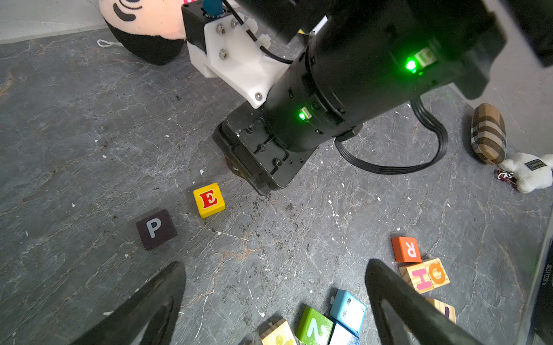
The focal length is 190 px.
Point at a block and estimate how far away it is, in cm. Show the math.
Position in the image: (210, 203)
Edges: (204, 186), (214, 213)
Size in pixels = √((214 − 204)² + (213 − 186)²) = 29 px
Physical size ≈ 3.2 cm
Distance = focal length × physical size ÷ size in pixels = 190 × 3.2 ÷ 29 = 21.0 cm
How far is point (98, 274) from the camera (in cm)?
18.9
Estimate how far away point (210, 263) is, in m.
0.215
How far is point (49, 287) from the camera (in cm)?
17.8
